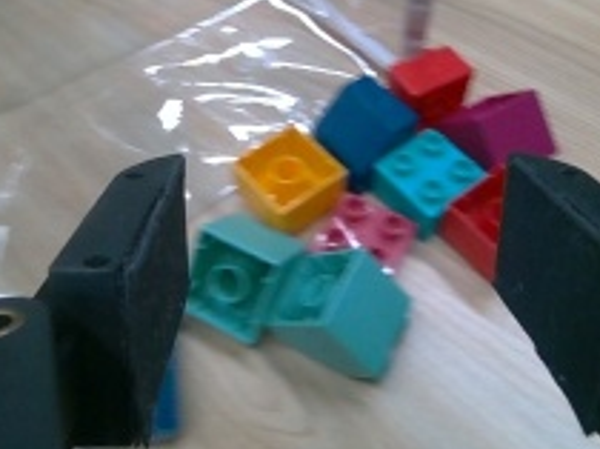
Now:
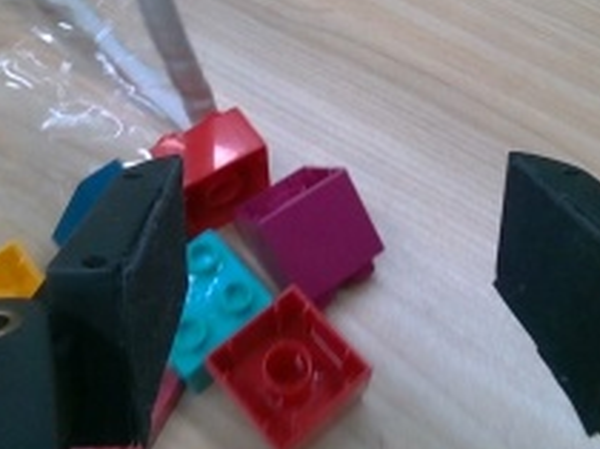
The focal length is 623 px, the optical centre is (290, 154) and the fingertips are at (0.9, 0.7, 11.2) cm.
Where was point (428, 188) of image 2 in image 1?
[577, 120]
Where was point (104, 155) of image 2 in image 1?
[329, 83]
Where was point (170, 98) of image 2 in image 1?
[375, 44]
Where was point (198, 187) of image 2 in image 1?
[423, 98]
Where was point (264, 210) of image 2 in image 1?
[471, 117]
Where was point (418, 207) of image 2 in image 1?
[571, 132]
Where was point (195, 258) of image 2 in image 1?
[427, 143]
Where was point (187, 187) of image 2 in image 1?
[417, 98]
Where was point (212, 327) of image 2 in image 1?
[446, 187]
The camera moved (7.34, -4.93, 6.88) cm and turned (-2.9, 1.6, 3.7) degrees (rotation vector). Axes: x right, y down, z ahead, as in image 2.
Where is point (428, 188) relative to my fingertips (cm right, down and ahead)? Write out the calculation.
In image 1: (577, 120)
Lens distortion: small
Without the rotation = (577, 120) rotated by (2.9, -1.6, -3.7) degrees = (554, 71)
Parallax in x = 554 - 428 = 126 px
Pixels from centre = 554 - 290 = 264 px
Depth = (focal length * move right - pixels from centre * move ahead) / parallax = (623 * 7.34 - 264 * 6.88) / 126 = (4572.82 - 1816.32) / 126 = 2756.5 / 126 = 21.9 cm
Right of the camera = (x - centre x) * depth / focal length = (428 - 290) * 21.9 / 623 = 4.9 cm
Down from the camera = (y - centre y) * depth / focal length = (188 - 154) * 21.9 / 623 = 1.2 cm
Offset = (right, down, depth) - fingertips = (4.9, 1.2, 21.9) - (0.9, 0.7, 11.2) = (4.0, 0.5, 10.7) cm
Between the fingers? no
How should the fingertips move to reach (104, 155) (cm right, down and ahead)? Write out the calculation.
In image 1: (329, 83)
Lens distortion: small
Without the rotation = (329, 83) rotated by (2.9, -1.6, -3.7) degrees = (306, 49)
Parallax in x = 306 - 104 = 202 px
Pixels from centre = 306 - 290 = 16 px
Depth = (focal length * move right - pixels from centre * move ahead) / parallax = (623 * 7.34 - 16 * 6.88) / 202 = (4572.82 - 110.08) / 202 = 4462.74 / 202 = 22.1 cm
Right of the camera = (x - centre x) * depth / focal length = (104 - 290) * 22.1 / 623 = -6.6 cm
Down from the camera = (y - centre y) * depth / focal length = (155 - 154) * 22.1 / 623 = 0.0 cm
Offset = (right, down, depth) - fingertips = (-6.6, 0.0, 22.1) - (0.9, 0.7, 11.2) = (-7.5, -0.7, 10.9) cm
Between the fingers? no
